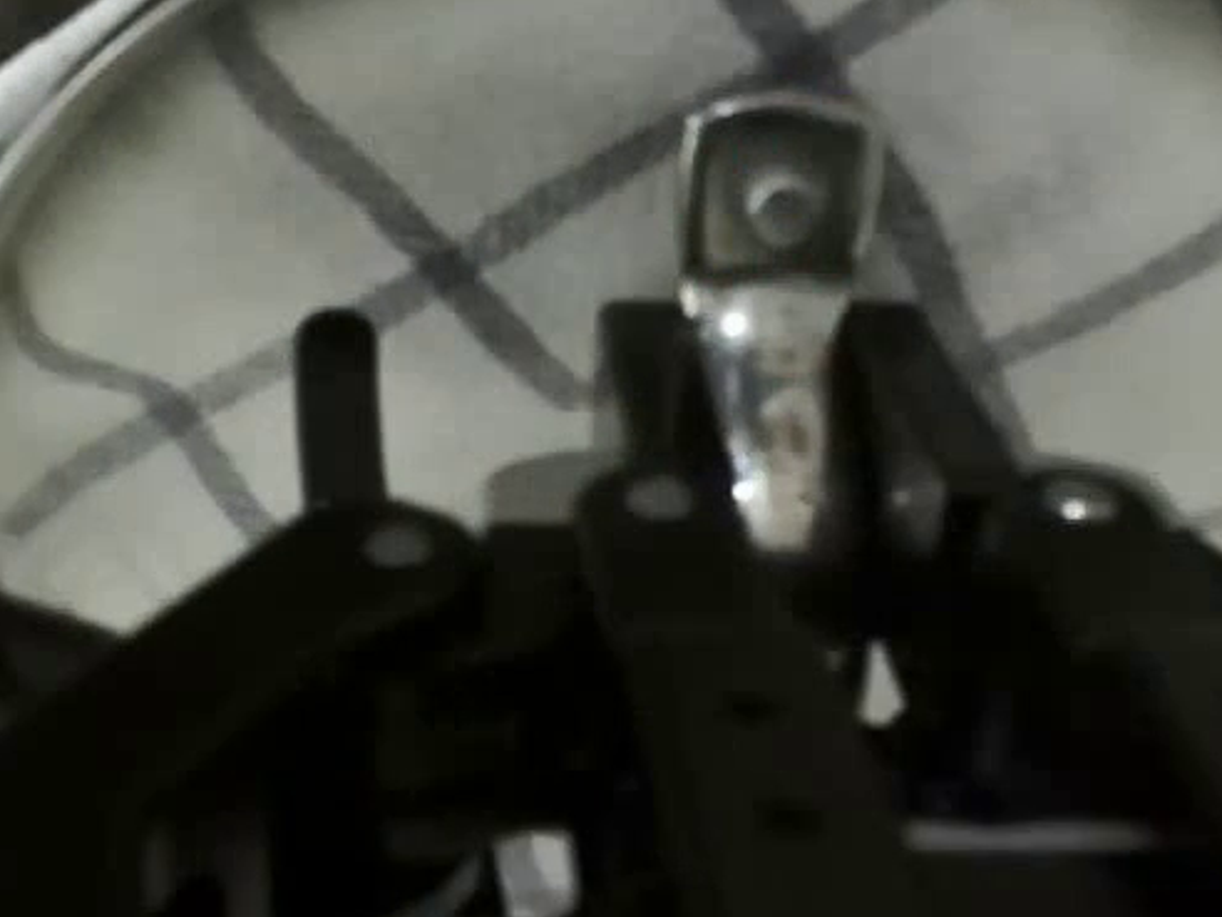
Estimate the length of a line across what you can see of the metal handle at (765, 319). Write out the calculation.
Physical size ≈ 1.4 cm
Opposite edges: (681, 306), (838, 332)
Size in the image = √((838 - 681)² + (332 - 306)²) = 159 px
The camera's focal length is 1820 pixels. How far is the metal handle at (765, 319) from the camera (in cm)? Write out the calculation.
Distance from the camera = focal length × physical size / size in the image = 1820 × 1.4 / 159 = 16.0 cm
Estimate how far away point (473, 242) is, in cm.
17.8
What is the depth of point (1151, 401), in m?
0.188
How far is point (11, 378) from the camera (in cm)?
18.8
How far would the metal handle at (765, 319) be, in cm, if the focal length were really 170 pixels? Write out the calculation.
Distance from the camera = focal length × physical size / size in the image = 170 × 1.4 / 159 = 1.5 cm
